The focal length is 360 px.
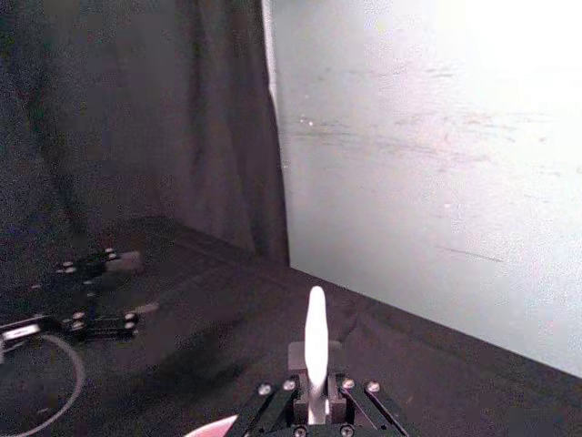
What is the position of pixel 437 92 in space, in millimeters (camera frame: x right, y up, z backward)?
(259, 222, -623)

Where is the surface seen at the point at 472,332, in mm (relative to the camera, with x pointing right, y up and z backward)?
(378, -236, -738)

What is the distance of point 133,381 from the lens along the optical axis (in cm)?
39.2

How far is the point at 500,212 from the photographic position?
0.625 m

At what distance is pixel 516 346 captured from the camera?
68.9 centimetres

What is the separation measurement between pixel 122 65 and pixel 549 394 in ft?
2.712

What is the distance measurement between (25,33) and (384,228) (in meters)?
0.754

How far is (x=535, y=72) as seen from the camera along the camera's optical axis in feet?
1.734

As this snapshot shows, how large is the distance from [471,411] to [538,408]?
0.201 ft

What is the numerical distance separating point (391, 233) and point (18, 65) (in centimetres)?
76.1

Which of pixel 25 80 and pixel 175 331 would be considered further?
pixel 25 80

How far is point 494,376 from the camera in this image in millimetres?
362

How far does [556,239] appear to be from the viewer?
1.916 feet

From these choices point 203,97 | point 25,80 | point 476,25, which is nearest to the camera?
point 476,25

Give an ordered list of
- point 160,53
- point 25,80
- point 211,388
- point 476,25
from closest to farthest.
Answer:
point 211,388 → point 476,25 → point 25,80 → point 160,53

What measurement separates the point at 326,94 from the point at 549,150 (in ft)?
1.389

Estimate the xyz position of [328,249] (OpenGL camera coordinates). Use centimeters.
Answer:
(9.8, -7.8, -91.2)

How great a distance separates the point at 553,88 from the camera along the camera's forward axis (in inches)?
20.56

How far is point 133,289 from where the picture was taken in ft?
1.803

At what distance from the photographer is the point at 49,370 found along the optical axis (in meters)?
0.412

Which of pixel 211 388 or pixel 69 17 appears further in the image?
pixel 69 17

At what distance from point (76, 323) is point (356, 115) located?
616mm

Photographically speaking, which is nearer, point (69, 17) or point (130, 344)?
point (130, 344)
